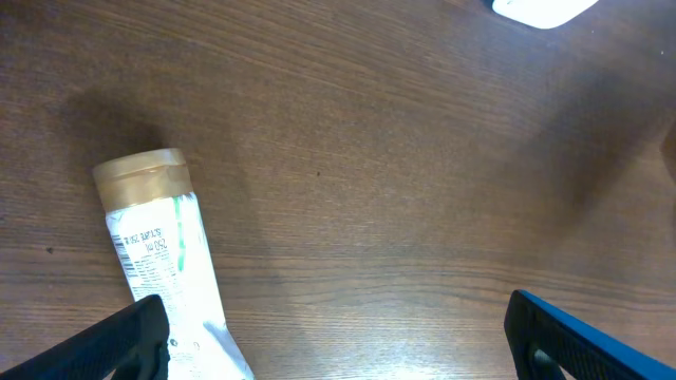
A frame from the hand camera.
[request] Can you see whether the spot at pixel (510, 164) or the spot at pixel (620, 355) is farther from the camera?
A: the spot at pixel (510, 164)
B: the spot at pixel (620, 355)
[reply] A
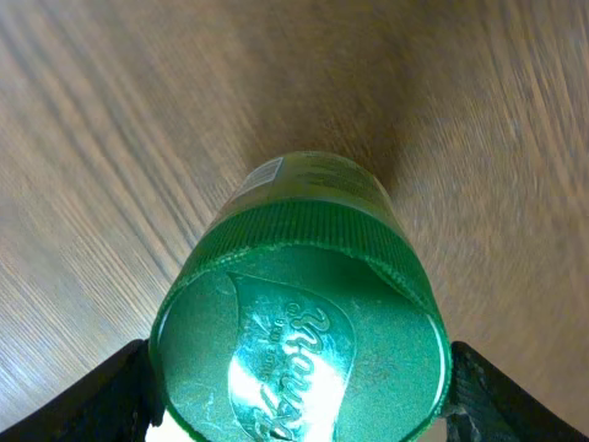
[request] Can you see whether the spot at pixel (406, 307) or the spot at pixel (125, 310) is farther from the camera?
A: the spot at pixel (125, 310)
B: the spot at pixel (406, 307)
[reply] A
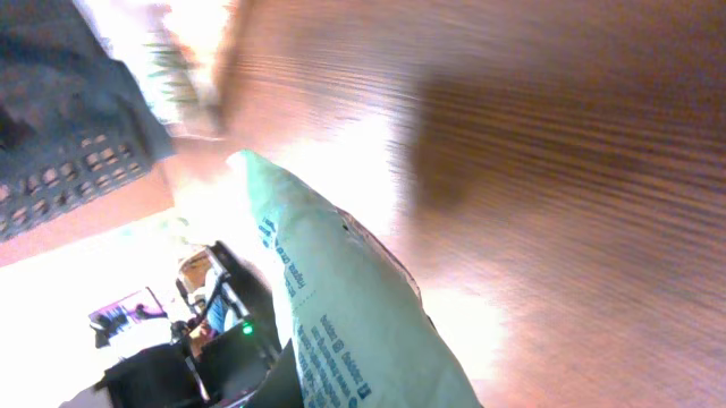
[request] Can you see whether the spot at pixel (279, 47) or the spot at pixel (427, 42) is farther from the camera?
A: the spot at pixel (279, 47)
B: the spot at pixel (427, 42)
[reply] A
